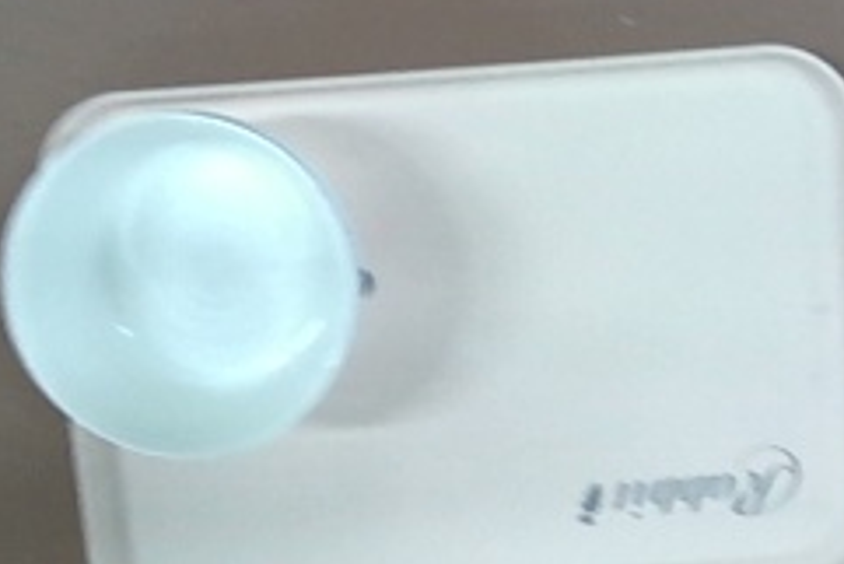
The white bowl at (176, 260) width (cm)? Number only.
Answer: 11.8
